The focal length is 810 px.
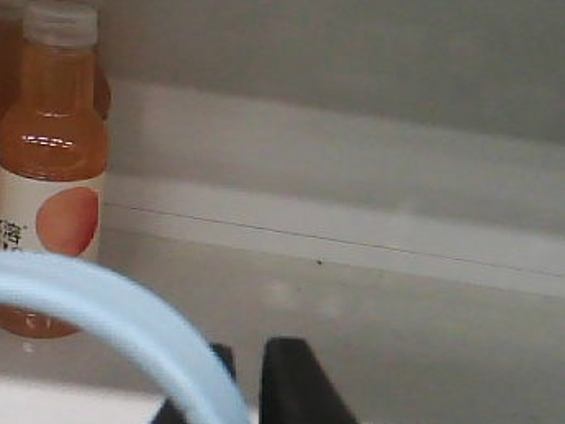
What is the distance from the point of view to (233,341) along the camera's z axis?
50.9cm

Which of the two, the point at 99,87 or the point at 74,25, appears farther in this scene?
the point at 99,87

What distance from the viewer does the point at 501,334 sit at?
60.0 cm

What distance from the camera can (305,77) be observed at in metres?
0.603

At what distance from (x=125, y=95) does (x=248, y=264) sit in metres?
0.159

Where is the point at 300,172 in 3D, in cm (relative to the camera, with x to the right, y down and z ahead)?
(1.4, -3.1, 63.6)

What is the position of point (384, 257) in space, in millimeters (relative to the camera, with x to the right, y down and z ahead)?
(82, 38, 656)

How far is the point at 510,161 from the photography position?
63.3 cm

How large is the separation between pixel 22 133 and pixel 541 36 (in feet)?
1.225

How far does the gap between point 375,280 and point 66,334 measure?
245 mm

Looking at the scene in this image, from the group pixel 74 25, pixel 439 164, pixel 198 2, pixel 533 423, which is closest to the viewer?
pixel 74 25

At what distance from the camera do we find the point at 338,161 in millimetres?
632

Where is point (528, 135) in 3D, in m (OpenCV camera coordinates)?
(0.188, -0.059, 0.624)

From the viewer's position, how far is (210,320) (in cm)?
52.8

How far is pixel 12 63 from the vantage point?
48.1 cm

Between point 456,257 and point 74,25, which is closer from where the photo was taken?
point 74,25

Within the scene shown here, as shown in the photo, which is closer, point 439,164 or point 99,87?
point 99,87

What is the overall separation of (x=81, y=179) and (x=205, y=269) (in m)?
0.149

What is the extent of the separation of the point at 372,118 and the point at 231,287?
16.9 cm

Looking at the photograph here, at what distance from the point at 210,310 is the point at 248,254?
91 millimetres

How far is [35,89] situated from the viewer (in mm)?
451

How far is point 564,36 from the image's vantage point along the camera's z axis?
593mm

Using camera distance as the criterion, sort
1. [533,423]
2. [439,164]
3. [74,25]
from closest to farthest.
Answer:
[74,25], [533,423], [439,164]
